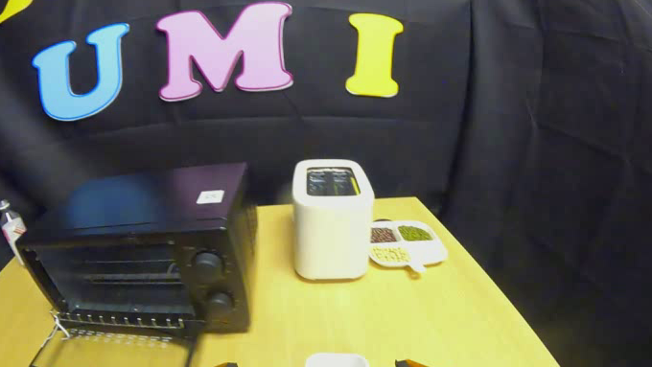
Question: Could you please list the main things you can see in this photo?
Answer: Toaster oven, white appliance, divided dish, table, colourful letters, black cloth

Question: what is distance of the white pop-up toaster at pixel x=331, y=219 to the camera
Round it. Reply in plain English.
Answer: Along the camera's viewing axis, the white pop-up toaster at pixel x=331, y=219 is 45 centimetres out.

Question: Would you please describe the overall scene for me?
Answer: A light wooden table stands in front of a dark cloth backdrop decorated with large, colourful letters. On it are a black toaster oven with its door open, a white appliance with an opening on top, and a white dish whose sections hold small red, green and yellowish pieces.

Question: Give me the range from the camera to the wooden table at pixel x=457, y=324. Round it. Reply in plain English.
Answer: The picture puts the wooden table at pixel x=457, y=324 at a depth of 38 centimetres.

Question: Are the camera and the black toaster oven at pixel x=140, y=258 less than 21 centimetres apart?
Answer: no

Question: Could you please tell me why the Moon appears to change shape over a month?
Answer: As the Moon orbits Earth, we see different amounts of its sunlit half.

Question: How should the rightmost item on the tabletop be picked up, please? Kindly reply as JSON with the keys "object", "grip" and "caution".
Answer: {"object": "white divided dish", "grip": "hold it gently by the rim or the small handle", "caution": "keep it level so the contents of its sections do not spill or mix"}

Question: What's the z-distance of the small white divided dish at pixel x=408, y=243 from the camera? Round it. Reply in plain English.
Answer: The range from the camera to the small white divided dish at pixel x=408, y=243 is 57 centimetres.

